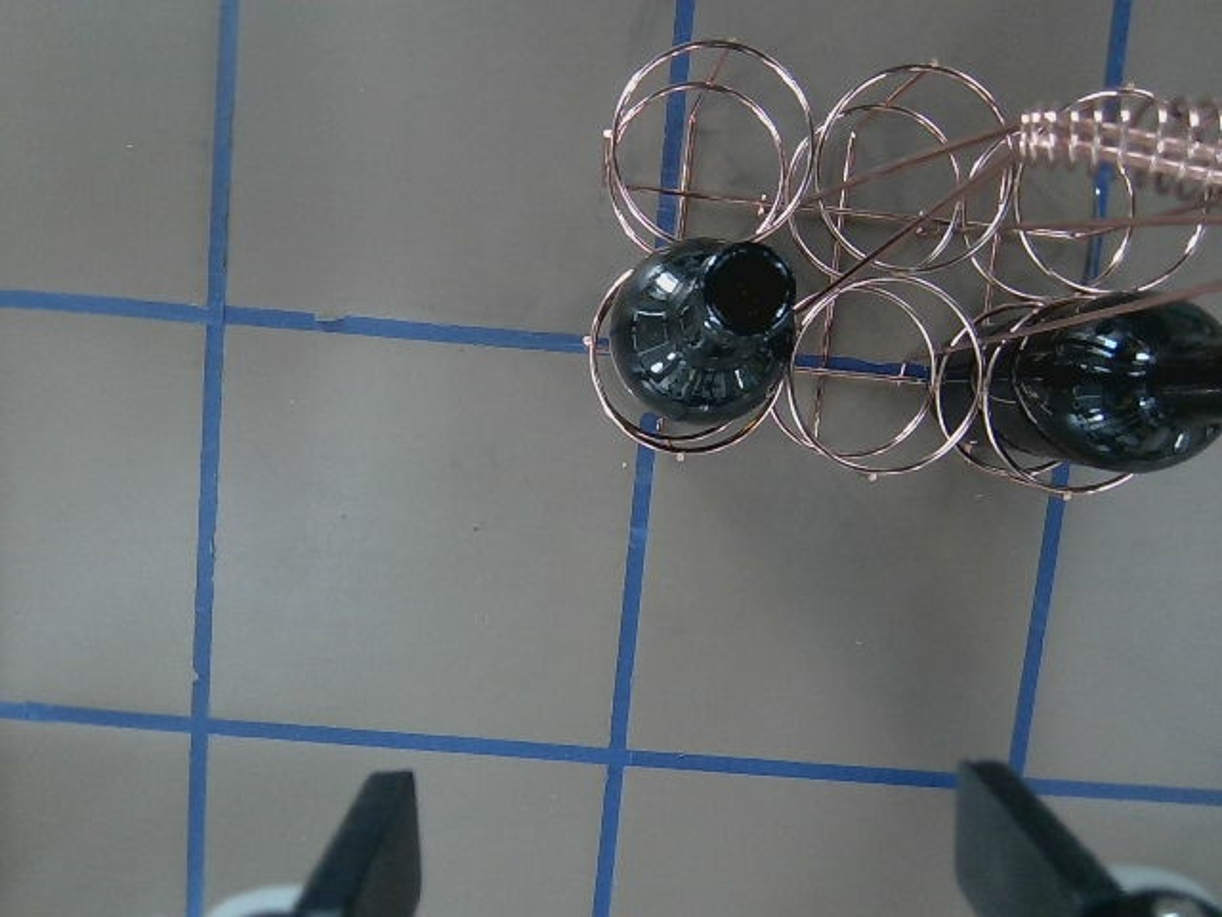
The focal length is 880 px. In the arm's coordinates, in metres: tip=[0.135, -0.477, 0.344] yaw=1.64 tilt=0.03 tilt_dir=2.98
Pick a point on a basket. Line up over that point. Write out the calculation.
Basket: pixel (1127, 138)
Going straight down, the gripper lands at: (634, 520)
Error right in the picture ~ 0.092 m
Error up in the picture ~ 0.120 m
Picture right, in the arm's axes = (cos(yaw), sin(yaw)) = (cos(1.64), sin(1.64)) = (-0.069, 0.998)
Picture up, in the arm's axes = (-sin(yaw), cos(yaw)) = (-0.998, -0.069)
Move = error right * picture right + error up * picture up = 0.092 * (-0.069, 0.998) + 0.120 * (-0.998, -0.069) = (-0.126, 0.084) m
Goal = tip + move = (0.135, -0.477) + (-0.126, 0.084) = (0.009, -0.393) m
Length of the move = sqrt((-0.126)**2 + 0.084**2) = 0.151 m
Lined up to begin with (within 0.02 m)? 0.151 >= 0.02, so no
